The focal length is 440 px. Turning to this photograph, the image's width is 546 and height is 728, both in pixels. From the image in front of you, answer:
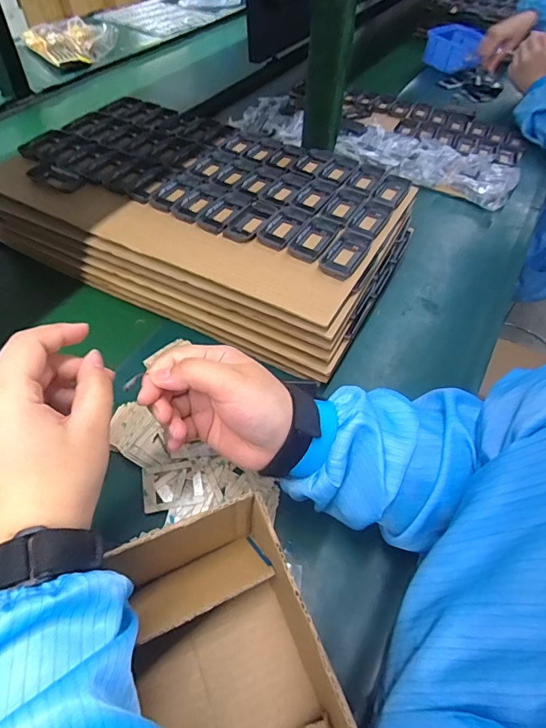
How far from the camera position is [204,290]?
0.485 m

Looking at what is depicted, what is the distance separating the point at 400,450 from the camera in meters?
0.336

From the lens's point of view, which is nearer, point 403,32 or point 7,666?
point 7,666

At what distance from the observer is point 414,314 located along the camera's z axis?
0.561 m

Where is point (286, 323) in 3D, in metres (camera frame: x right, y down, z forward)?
(0.014, -0.042, 0.456)

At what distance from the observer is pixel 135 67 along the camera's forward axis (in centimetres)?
118.6

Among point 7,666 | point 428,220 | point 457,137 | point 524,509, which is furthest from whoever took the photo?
point 457,137

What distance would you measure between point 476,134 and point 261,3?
534 millimetres

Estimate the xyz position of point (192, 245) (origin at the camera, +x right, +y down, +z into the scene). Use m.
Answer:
(-0.093, -0.137, 0.505)

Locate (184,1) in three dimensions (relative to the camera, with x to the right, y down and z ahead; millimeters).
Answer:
(-291, -1187, 1432)

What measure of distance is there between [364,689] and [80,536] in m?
0.242

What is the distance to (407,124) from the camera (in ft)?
2.860

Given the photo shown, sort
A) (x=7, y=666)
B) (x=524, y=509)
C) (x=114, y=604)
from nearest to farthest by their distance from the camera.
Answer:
(x=7, y=666), (x=114, y=604), (x=524, y=509)

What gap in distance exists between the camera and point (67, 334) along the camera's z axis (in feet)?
0.889

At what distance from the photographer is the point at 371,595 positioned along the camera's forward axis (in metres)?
0.363

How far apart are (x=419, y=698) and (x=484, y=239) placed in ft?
2.038

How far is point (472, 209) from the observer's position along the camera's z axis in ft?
2.323

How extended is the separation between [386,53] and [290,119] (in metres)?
0.564

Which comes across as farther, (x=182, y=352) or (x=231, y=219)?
(x=231, y=219)

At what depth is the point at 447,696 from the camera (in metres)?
0.233

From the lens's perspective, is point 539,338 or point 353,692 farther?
point 539,338

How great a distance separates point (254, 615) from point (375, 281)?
1.227ft

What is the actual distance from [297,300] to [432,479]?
21.3 cm
